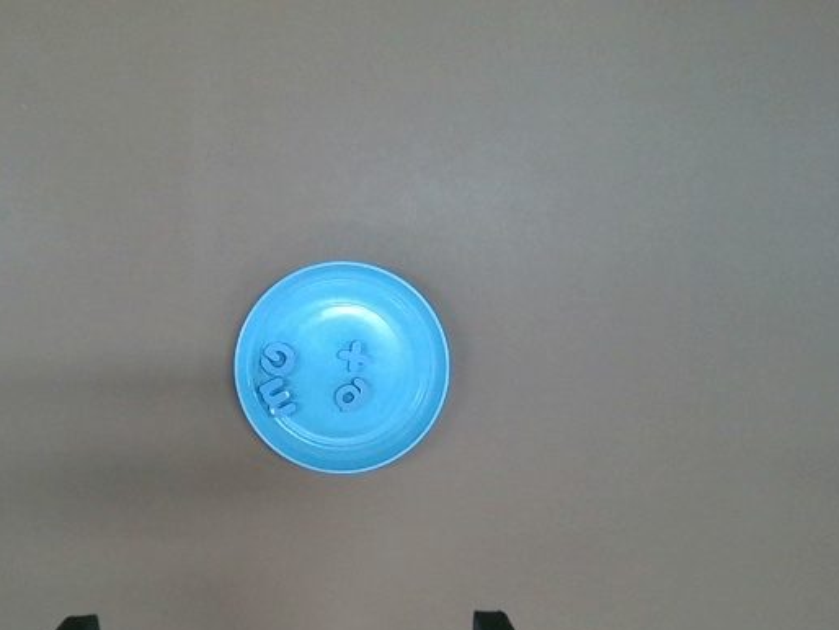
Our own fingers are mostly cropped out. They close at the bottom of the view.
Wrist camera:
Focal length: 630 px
[request] Horizontal alignment with the blue plate at (341, 358) requires moving which way, left or right?
[A] right [B] left
[reply] A
[request] In the direction the fingers point, how far is the blue plate at (341, 358) ahead of the jaws?
[A] 0.445 m [B] 1.066 m [C] 0.688 m
[reply] A
[request] Teleop check: in the wrist view, should I jog up or down to line up with the blue plate at (341, 358), and how far?
[A] 0.043 m up [B] 0.043 m down
[reply] A
